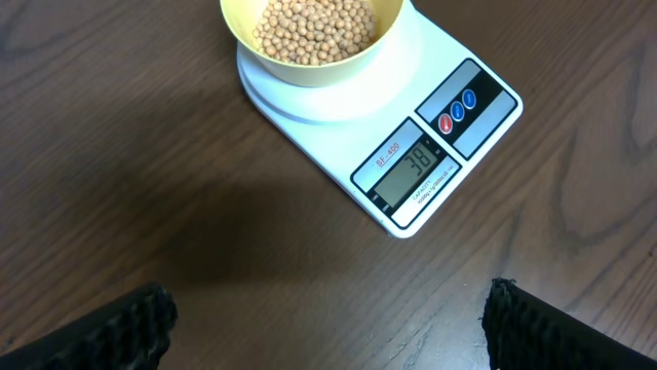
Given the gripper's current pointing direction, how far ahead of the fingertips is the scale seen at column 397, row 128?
Looking down the gripper's axis, the fingertips are behind the scale seen at column 397, row 128 by 17.4 cm.
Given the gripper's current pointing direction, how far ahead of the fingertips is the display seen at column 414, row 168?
Looking down the gripper's axis, the fingertips are behind the display seen at column 414, row 168 by 15.6 cm.
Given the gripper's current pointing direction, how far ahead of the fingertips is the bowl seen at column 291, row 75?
Looking down the gripper's axis, the fingertips are behind the bowl seen at column 291, row 75 by 15.1 cm.
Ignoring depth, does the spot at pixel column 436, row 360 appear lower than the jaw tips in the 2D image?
Yes.
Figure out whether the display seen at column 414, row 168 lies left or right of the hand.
The lateral correction needed for the display seen at column 414, row 168 is to the right.
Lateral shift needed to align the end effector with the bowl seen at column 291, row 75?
Measured left/right from the fingertips, the bowl seen at column 291, row 75 sits 2.6 cm to the left.
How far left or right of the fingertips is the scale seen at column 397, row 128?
Taken left-right from the claw, the scale seen at column 397, row 128 is located 5.0 cm to the right.
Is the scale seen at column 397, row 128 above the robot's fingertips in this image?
Yes.
